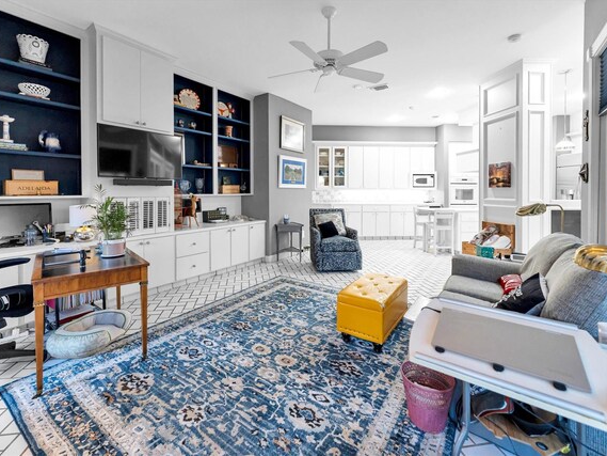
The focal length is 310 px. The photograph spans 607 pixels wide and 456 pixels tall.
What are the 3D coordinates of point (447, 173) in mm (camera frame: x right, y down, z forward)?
(3583, -1362, 7837)

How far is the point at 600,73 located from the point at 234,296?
3918mm

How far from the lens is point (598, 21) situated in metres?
2.55

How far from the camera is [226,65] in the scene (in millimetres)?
4135

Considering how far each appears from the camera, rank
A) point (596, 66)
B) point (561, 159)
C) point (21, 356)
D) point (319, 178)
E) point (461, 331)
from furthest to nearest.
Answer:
1. point (319, 178)
2. point (561, 159)
3. point (596, 66)
4. point (21, 356)
5. point (461, 331)

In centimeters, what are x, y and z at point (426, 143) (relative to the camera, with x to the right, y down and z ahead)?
(316, -219, 810)

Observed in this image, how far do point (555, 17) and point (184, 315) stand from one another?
4783 millimetres

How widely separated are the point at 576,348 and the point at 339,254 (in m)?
3.73

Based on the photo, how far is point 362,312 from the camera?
240 cm

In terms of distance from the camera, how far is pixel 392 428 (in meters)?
1.64

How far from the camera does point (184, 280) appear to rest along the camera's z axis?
4.06 metres

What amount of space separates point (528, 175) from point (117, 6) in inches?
202

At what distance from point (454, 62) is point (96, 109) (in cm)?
444

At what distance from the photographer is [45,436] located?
59.1 inches

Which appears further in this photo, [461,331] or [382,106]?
[382,106]

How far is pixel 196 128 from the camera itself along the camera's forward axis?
4.71 meters

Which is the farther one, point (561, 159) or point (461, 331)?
point (561, 159)

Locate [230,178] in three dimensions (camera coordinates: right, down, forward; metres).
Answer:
(-1.31, -0.88, 5.43)

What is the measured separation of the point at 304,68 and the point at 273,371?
3.83m

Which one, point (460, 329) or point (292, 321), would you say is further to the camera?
point (292, 321)

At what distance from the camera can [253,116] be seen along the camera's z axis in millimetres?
5420

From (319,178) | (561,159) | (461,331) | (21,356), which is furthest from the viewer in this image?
(319,178)

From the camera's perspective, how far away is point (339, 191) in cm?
840
